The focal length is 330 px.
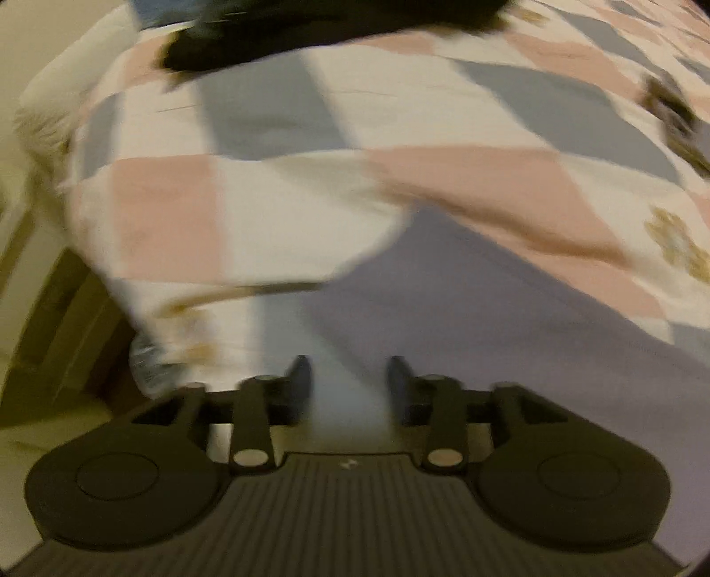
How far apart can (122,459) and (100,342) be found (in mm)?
1039

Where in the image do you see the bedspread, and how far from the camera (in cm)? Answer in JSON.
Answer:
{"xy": [310, 187], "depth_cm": 20.5}

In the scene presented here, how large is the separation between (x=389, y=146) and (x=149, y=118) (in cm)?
24.1

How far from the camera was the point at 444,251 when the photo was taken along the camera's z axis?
16.7cm

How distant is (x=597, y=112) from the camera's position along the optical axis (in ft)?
0.56

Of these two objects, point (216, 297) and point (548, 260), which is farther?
point (216, 297)

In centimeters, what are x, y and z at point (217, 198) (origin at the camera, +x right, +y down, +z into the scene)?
(-9.4, -6.3, 22.2)

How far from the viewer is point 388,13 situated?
222 millimetres

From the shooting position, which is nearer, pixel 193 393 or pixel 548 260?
pixel 193 393

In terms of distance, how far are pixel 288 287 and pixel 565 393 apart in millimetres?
154

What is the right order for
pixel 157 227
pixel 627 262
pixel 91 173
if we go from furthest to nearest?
pixel 91 173, pixel 157 227, pixel 627 262

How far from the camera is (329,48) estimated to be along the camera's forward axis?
0.23m

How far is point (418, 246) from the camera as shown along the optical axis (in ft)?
0.56

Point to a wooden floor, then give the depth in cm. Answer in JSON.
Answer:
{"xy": [66, 346], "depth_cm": 70.0}

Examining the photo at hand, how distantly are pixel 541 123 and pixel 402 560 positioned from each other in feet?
0.78

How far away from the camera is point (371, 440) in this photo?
13.9 cm

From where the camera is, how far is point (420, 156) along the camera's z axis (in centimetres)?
18.9

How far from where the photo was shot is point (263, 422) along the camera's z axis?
76 millimetres

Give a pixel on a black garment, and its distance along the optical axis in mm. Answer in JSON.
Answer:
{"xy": [275, 31], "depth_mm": 220}

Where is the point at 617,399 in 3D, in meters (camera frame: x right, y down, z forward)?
(0.124, 0.053, 0.108)
